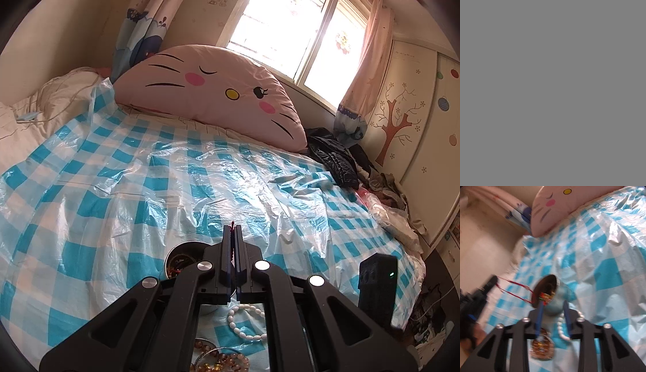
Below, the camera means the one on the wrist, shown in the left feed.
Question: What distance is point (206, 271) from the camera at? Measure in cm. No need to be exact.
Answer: The z-distance from the camera to point (206, 271) is 7 centimetres.

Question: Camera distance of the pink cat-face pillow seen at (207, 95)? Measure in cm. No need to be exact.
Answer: Looking through the camera, the pink cat-face pillow seen at (207, 95) is about 75 centimetres away.

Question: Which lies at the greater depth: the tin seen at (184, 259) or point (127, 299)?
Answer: In terms of distance to the camera, between the tin seen at (184, 259) and point (127, 299) the larger belongs to the tin seen at (184, 259).

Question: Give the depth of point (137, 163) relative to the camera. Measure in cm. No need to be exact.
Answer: The estimated depth of point (137, 163) from the camera is 42 centimetres.

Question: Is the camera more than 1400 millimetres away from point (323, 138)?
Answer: No.

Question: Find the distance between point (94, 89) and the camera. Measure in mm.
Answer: Measured from the camera, point (94, 89) is 399 millimetres away.

